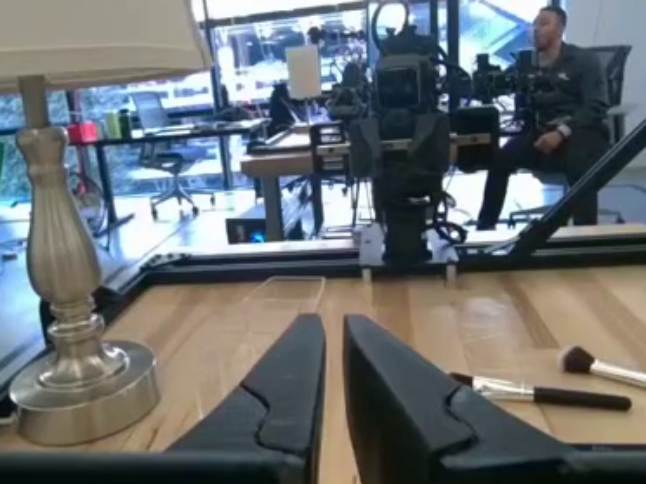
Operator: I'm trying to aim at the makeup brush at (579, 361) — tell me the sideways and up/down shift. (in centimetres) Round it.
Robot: 24 cm to the right, 20 cm down
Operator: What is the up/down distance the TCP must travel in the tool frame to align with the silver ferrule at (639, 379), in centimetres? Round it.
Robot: 20 cm down
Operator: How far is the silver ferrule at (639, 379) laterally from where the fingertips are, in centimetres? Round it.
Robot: 28 cm to the right
